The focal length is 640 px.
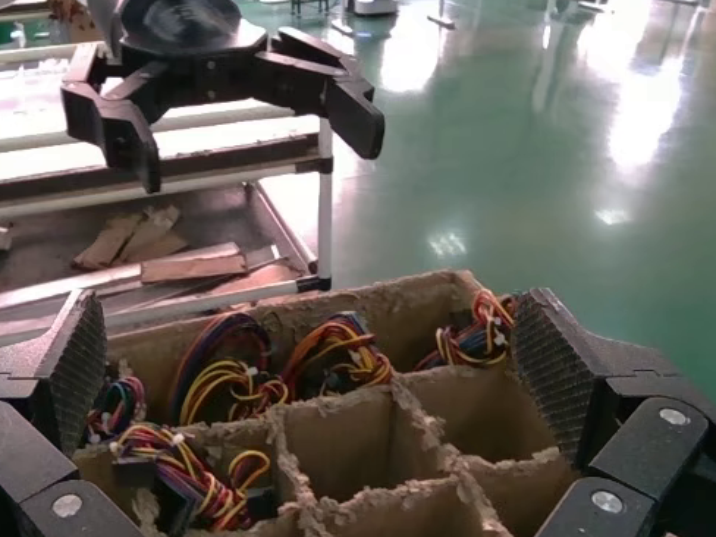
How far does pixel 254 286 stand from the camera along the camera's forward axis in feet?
4.836

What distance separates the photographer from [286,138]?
47.90 inches

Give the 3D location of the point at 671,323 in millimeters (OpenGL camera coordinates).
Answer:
(1078, -193, -2406)

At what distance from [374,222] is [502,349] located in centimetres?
249.0

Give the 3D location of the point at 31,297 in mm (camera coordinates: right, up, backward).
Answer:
(-747, -65, -1374)

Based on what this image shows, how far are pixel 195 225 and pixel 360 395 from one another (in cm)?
136.6

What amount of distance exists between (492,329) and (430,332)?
0.093m

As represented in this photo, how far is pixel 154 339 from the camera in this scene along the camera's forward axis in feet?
1.527

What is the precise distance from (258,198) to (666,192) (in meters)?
2.206

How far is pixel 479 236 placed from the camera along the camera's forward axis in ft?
9.402

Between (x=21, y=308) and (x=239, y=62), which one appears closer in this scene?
(x=239, y=62)

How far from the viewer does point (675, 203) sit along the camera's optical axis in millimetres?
3156

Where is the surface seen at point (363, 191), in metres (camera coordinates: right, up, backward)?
(0.013, 0.381, -3.203)

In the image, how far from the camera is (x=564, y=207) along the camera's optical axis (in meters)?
3.103

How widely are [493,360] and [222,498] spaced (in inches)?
8.78

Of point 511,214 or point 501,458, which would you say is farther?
point 511,214

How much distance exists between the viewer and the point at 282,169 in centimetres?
120.9

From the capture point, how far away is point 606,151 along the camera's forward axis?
3.640m

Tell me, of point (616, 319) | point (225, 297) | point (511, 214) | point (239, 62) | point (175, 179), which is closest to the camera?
point (239, 62)

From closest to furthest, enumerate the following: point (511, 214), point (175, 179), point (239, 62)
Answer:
point (239, 62)
point (175, 179)
point (511, 214)

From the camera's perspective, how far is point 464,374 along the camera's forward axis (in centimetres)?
48.1

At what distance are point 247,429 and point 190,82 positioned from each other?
0.733ft

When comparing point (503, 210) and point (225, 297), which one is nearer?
point (225, 297)
